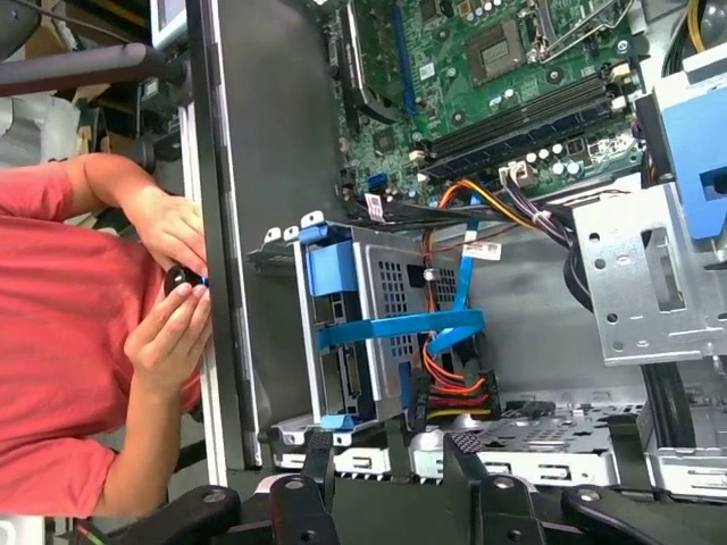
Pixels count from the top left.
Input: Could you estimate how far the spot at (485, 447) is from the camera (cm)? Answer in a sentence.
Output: The camera is separated from the spot at (485, 447) by 19.7 centimeters.
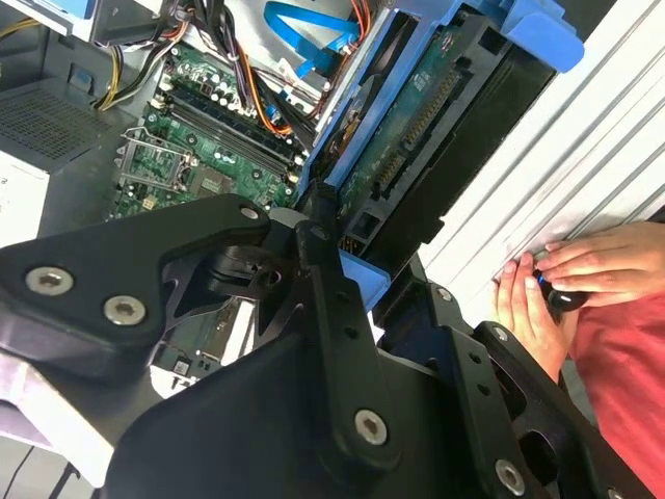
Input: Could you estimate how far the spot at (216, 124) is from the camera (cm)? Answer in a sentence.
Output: The camera is separated from the spot at (216, 124) by 41.2 centimeters.
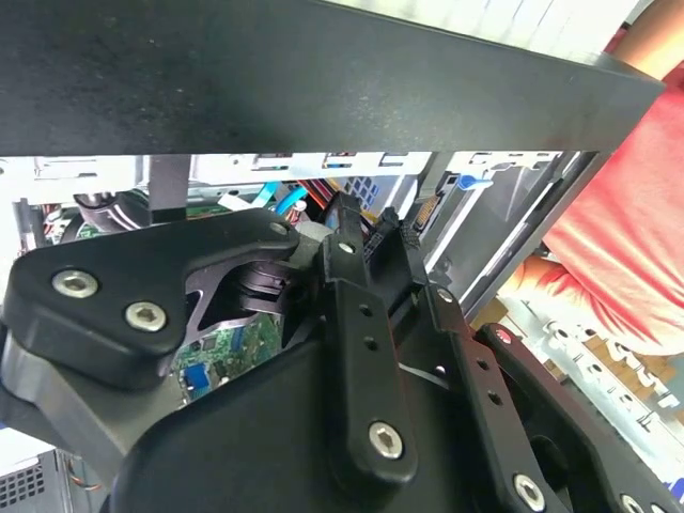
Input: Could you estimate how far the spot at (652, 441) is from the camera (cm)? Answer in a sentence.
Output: The camera is separated from the spot at (652, 441) by 224.7 centimeters.
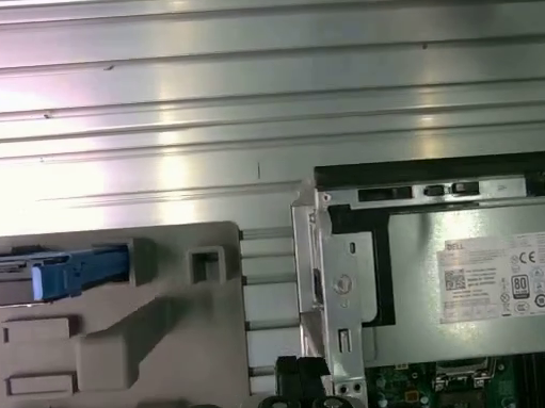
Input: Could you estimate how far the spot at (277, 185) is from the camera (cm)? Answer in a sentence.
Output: The camera is separated from the spot at (277, 185) by 37.2 centimeters.
